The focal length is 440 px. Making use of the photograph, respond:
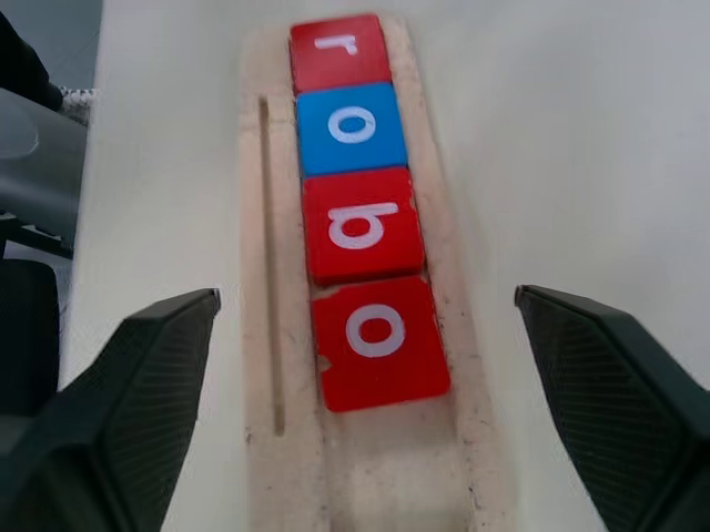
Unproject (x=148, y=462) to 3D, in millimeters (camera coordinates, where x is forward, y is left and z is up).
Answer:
(65, 30, -29)

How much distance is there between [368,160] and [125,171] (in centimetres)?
8.7

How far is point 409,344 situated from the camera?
0.11 m

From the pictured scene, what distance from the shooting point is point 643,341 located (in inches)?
2.66

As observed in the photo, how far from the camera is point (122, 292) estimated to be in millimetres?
136

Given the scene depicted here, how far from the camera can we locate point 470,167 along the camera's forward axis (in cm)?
14.0

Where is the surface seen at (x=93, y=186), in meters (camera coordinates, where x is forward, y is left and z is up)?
(0.153, 0.090, 0.028)

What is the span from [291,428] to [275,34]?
140 mm

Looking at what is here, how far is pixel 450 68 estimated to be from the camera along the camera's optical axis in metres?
0.15

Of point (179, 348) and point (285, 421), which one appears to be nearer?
point (179, 348)

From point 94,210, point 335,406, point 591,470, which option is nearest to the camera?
point 591,470

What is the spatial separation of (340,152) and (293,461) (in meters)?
0.09

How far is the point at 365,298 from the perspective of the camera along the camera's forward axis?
0.382 ft

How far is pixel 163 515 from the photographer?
2.87 inches

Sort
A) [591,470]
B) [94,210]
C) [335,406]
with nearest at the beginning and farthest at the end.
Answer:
[591,470] → [335,406] → [94,210]

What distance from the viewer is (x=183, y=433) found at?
0.08 meters

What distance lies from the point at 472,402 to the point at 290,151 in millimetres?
93

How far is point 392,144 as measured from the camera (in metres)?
0.14

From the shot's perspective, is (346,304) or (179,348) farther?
(346,304)

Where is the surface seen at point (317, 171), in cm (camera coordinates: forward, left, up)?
(13.3, 0.9, 2.9)

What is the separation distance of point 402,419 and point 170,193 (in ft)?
0.34

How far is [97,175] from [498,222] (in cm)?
13.8

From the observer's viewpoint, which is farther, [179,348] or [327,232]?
[327,232]
